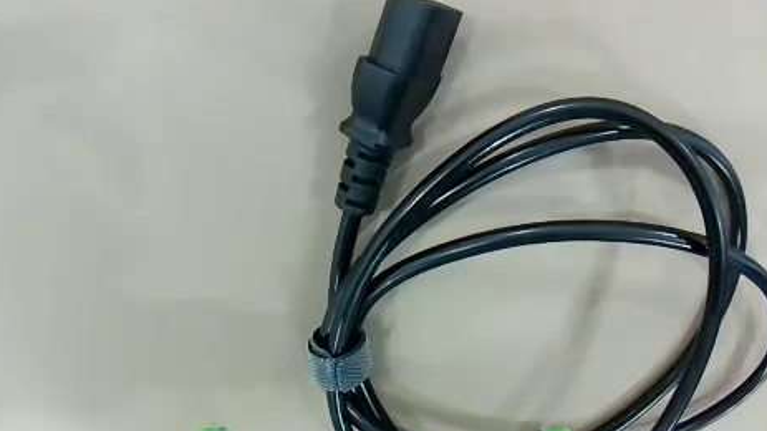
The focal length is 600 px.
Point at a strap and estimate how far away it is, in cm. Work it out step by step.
Pixel: (337, 362)
Edge pixels: (313, 368), (372, 362)
Size in pixels = √((372 − 313)² + (368 − 362)²) = 59 px
Actual size ≈ 1.9 cm
Distance = focal length × actual size / size in pixels = 600 × 1.9 / 59 = 19.3 cm
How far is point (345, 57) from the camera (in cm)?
16.4
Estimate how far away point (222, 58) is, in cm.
16.7
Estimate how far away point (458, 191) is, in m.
0.17
